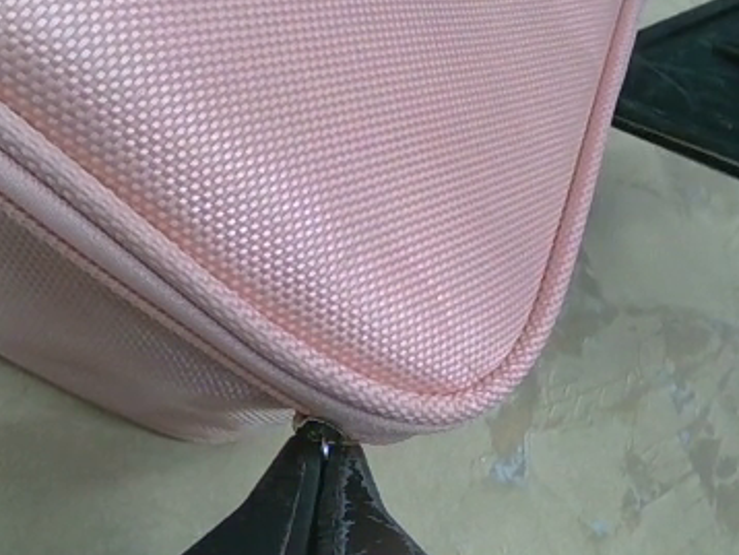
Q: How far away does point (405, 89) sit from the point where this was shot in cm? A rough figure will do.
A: 13
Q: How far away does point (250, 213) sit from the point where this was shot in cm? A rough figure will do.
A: 10
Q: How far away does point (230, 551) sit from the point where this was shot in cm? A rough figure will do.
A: 9
